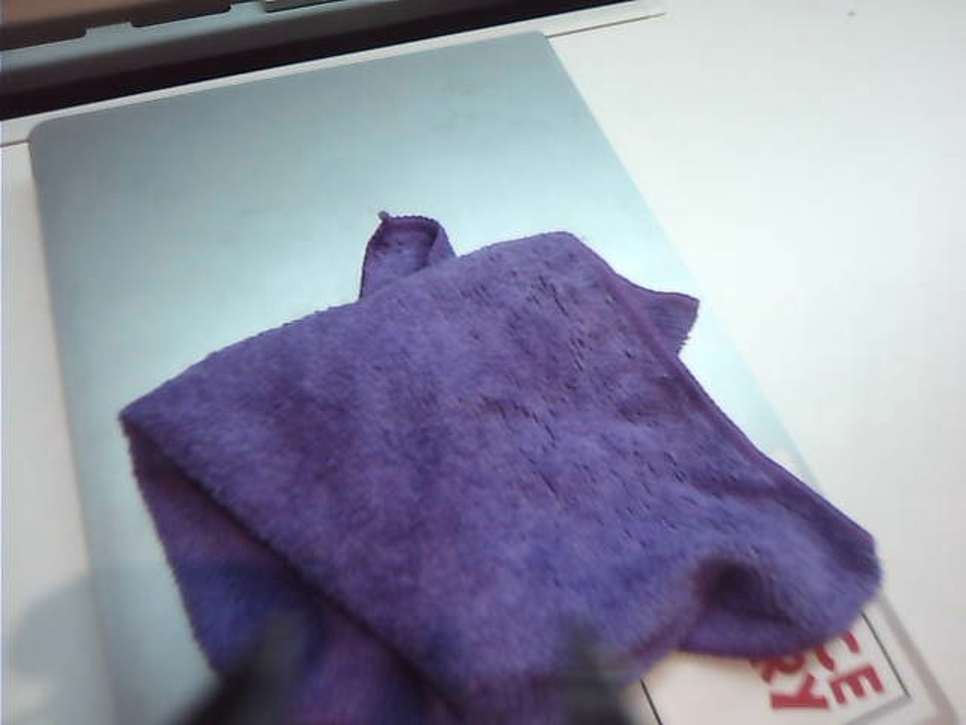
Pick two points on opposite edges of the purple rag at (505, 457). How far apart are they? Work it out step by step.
Real span ~ 17.4 cm
Edge pixels: (169, 558), (708, 397)
Span in pixels = sqrt((708 - 169)**2 + (558 - 397)**2) = 563 px
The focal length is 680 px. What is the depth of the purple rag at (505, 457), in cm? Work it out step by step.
Depth = focal length * real span / span in pixels = 680 * 17.4 / 563 = 21.0 cm
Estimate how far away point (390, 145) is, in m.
0.294
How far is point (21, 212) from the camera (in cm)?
28.5
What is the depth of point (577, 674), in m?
0.178
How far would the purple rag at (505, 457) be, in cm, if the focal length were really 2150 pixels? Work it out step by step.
Depth = focal length * real span / span in pixels = 2150 * 17.4 / 563 = 66.4 cm
